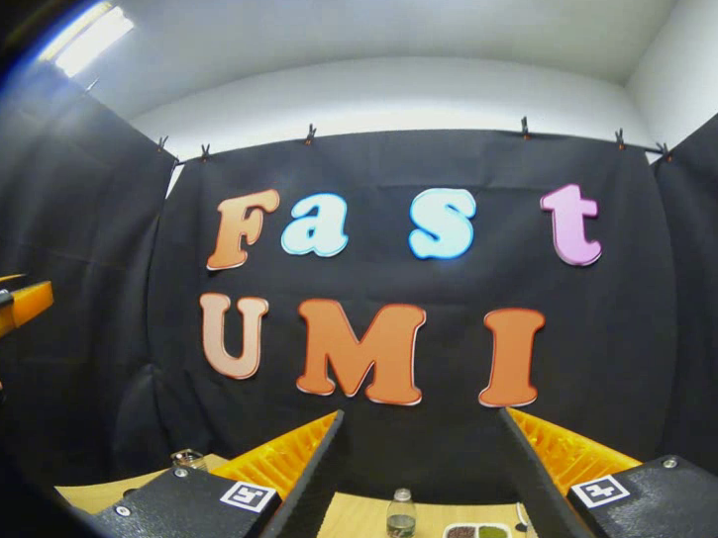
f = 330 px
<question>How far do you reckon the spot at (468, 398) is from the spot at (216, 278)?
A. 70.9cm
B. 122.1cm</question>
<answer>A.</answer>
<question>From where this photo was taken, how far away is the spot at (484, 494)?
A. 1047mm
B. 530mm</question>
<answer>B.</answer>
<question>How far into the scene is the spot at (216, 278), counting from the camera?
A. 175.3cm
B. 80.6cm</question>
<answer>B.</answer>
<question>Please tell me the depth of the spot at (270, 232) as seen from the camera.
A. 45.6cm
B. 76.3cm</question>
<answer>B.</answer>
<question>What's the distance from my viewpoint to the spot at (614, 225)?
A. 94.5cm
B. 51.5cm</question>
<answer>B.</answer>
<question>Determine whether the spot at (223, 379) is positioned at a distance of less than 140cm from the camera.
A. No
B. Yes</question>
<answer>B.</answer>
